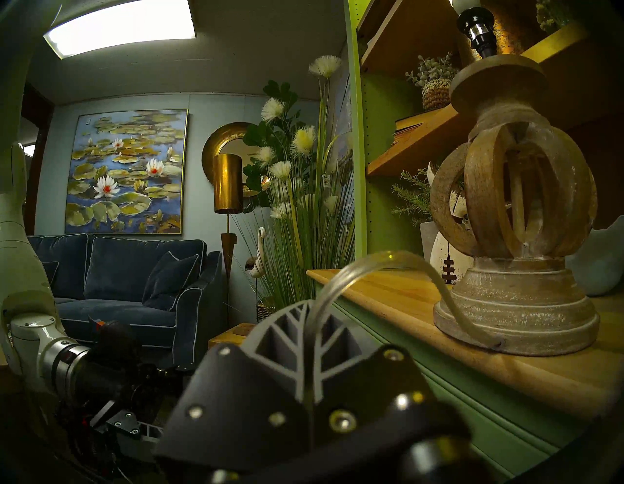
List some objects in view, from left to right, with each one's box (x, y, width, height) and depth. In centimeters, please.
blue velvet sofa: [29, 234, 199, 134]; 151.2 cm
water lily painting: [65, 110, 123, 124]; 195.1 cm
round gold mirror: [202, 122, 68, 76]; 219.5 cm
wooden table lamp: [213, 153, 30, 128]; 167.7 cm
white bird figurine: [245, 227, 21, 52]; 131.4 cm
green potted plant: [392, 169, 46, 92]; 57.0 cm
succulent in woven pot: [405, 53, 53, 58]; 52.8 cm
white decorative figurine: [427, 164, 47, 120]; 40.4 cm

